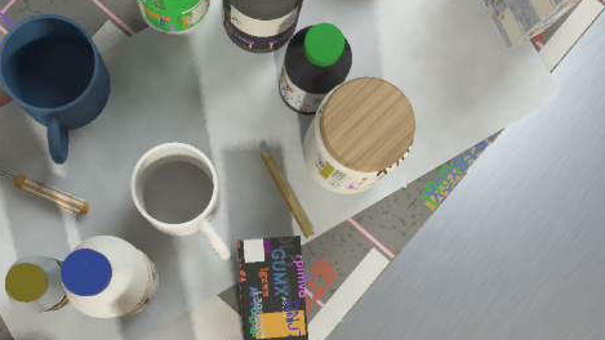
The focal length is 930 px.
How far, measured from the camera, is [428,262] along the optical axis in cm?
175.3

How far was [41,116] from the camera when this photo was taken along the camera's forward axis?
762 mm

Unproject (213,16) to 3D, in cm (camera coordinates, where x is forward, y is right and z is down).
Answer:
(84.4, -8.0, -13.9)

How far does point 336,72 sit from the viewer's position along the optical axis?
2.396 ft

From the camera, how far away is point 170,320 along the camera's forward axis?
2.633 ft

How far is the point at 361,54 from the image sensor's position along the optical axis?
851 millimetres

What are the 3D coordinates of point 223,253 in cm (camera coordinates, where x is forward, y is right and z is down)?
(75.3, -6.4, 6.8)

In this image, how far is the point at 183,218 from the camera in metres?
0.812

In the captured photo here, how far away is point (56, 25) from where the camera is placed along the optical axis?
2.530ft

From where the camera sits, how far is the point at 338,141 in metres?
0.702
